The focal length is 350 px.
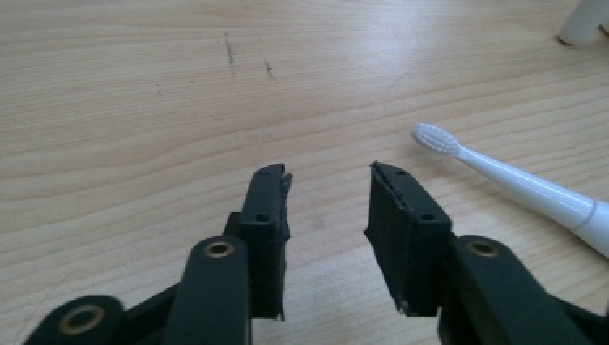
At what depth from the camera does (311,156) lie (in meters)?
0.174

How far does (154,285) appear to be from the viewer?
5.24 inches

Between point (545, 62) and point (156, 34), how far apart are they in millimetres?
249

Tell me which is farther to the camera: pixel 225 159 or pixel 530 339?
pixel 225 159

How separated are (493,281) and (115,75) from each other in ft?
0.667

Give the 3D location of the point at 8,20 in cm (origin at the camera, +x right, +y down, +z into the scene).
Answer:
(-18.3, -9.5, 20.8)

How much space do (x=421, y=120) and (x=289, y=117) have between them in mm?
73

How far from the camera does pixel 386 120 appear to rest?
0.629 feet

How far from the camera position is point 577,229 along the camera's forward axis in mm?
157

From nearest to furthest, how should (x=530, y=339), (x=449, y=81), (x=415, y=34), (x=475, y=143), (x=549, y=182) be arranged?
(x=530, y=339), (x=549, y=182), (x=475, y=143), (x=449, y=81), (x=415, y=34)

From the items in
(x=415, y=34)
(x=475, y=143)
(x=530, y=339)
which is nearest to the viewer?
(x=530, y=339)

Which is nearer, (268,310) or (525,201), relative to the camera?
(268,310)

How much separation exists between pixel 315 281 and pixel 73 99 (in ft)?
0.509

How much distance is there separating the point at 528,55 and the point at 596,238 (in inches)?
5.28

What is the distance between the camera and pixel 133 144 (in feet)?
0.549

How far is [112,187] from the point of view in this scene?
154 millimetres

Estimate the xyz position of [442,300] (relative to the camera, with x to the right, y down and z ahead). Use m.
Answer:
(0.029, 0.027, 0.075)

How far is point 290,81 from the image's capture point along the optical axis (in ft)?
0.659

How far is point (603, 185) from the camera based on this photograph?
0.181 meters

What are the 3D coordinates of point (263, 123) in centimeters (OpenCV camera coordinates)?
(-2.2, -2.5, 18.2)

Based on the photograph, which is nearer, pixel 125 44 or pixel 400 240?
pixel 400 240

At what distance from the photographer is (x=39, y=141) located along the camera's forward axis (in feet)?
0.535

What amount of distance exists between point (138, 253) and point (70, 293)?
0.027 metres
